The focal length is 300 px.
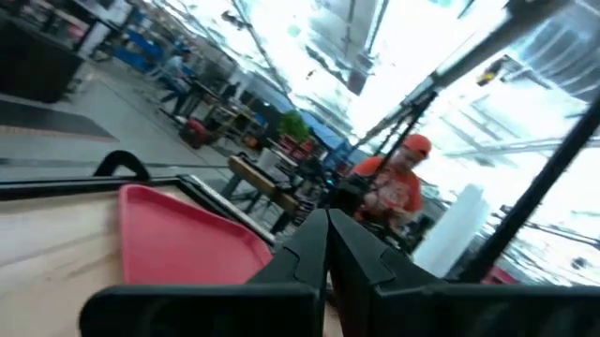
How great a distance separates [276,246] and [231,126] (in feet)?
16.550

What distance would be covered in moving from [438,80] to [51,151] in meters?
3.368

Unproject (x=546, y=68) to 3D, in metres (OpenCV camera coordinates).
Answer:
(1.873, -0.786, 2.302)

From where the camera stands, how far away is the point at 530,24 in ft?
5.284

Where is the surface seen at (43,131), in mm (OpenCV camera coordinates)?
(-2244, -345, 2607)

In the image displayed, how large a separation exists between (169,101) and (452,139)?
16.506 feet

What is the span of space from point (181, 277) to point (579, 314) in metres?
0.505

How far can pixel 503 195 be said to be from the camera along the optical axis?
4573 mm

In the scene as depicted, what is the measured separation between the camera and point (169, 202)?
2.104 feet

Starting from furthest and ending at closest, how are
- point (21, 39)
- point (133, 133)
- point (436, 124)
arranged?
point (436, 124) > point (133, 133) > point (21, 39)

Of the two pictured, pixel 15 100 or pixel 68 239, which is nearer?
pixel 68 239

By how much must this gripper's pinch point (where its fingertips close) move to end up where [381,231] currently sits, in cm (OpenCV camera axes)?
(49.2, 36.6, 181.7)

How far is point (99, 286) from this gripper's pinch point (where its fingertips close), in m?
0.370

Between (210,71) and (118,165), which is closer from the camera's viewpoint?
(118,165)

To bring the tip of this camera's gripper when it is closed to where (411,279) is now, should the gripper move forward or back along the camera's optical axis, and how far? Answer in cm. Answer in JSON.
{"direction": "back", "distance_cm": 5.0}

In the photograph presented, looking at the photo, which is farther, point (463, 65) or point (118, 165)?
point (463, 65)

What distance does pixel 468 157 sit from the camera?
4.891 metres

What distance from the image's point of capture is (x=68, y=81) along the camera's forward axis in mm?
3269

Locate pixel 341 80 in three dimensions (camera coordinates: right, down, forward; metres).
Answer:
(0.709, -1.610, 5.412)

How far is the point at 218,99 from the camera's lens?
221.11 inches

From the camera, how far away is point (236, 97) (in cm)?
560.3

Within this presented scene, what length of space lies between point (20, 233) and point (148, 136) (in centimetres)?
458.2

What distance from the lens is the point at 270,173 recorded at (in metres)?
2.169

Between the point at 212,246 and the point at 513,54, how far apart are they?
2.818 meters

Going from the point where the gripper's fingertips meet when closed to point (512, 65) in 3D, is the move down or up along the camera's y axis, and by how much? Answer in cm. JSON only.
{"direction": "up", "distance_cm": 112.1}

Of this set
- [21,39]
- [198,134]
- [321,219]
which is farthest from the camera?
[198,134]

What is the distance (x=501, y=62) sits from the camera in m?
3.172
